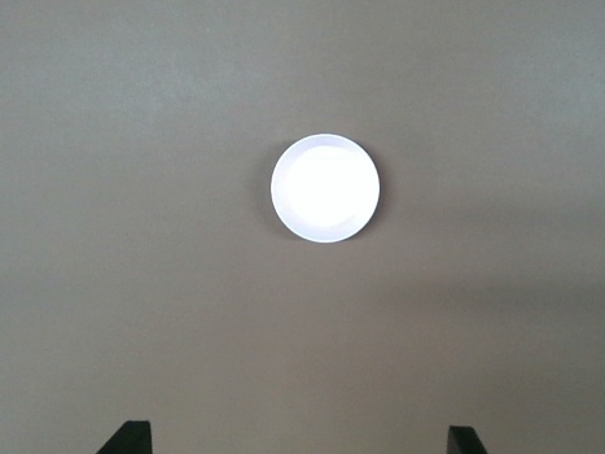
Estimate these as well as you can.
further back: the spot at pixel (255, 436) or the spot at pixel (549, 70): the spot at pixel (255, 436)
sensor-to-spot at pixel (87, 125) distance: 611 mm
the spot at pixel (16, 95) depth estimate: 612 mm
